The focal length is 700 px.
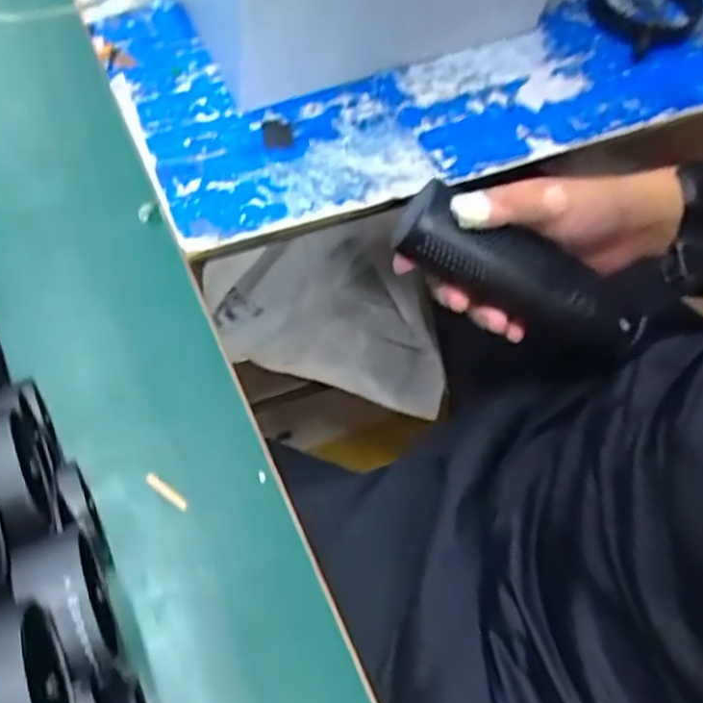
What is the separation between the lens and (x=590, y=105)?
0.640 m

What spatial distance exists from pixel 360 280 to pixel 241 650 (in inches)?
22.77

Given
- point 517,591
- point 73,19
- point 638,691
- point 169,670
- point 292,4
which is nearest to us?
point 638,691

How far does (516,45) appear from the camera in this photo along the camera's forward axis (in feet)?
2.203

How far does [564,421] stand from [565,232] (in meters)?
0.127

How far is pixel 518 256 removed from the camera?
1.496 feet

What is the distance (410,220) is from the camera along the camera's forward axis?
440mm

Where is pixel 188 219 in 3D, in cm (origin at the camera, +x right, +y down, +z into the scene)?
(-12.6, -10.2, 52.4)

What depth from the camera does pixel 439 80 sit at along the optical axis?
630 mm

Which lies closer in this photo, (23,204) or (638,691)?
(638,691)

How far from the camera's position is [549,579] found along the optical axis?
0.409 m

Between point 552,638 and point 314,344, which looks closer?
point 552,638

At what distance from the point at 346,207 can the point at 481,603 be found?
0.297 m

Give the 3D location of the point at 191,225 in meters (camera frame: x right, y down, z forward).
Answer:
(-0.122, -0.097, 0.518)

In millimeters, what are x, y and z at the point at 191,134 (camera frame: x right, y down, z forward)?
(-134, -183, 567)

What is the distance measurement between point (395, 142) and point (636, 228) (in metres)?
0.210

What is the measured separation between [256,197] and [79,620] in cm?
37.0

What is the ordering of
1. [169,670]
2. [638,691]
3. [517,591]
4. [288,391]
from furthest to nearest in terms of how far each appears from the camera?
1. [288,391]
2. [517,591]
3. [169,670]
4. [638,691]

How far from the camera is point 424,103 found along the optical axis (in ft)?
2.024

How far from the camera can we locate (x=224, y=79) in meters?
0.587

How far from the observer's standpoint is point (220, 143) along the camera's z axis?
22.16 inches

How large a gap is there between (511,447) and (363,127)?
29.1cm

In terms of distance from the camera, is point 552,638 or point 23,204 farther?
point 23,204
